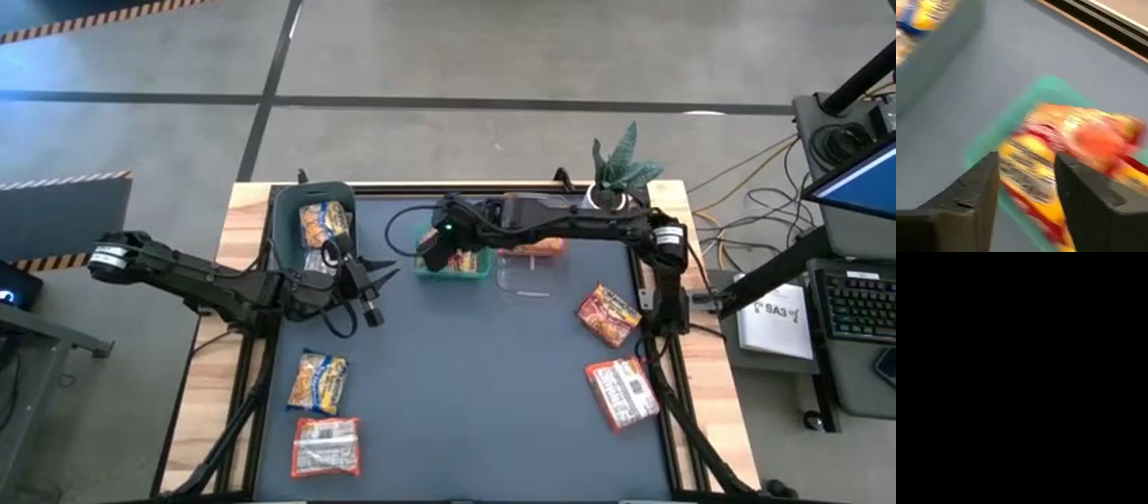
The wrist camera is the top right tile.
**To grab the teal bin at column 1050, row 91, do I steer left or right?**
right

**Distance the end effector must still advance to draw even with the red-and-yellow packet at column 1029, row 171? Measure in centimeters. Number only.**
6.5

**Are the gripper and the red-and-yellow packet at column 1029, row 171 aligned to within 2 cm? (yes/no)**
No.

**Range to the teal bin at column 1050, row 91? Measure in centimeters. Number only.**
23.6

